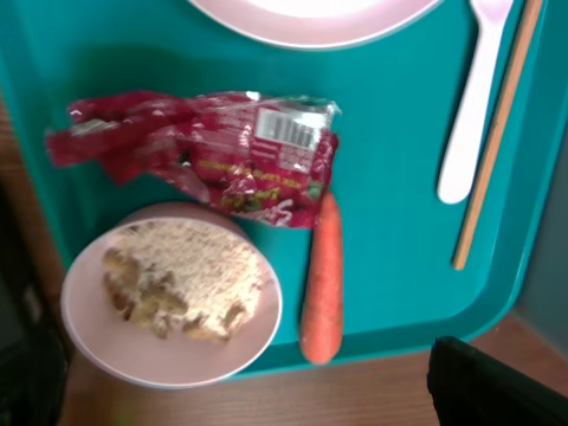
**Question:** In an image editor, if I drag the orange carrot horizontally until it overlaps the gripper, which direction, left or right, do I drag?
**Answer:** left

**Question:** Which half of the frame is the worse place to drop a tool that must not touch the part of the teal tray seen at 73,49, left or right?
**Answer:** left

**Question:** If the orange carrot switched sides relative to the gripper, would it end up on the camera's left?
**Answer:** yes

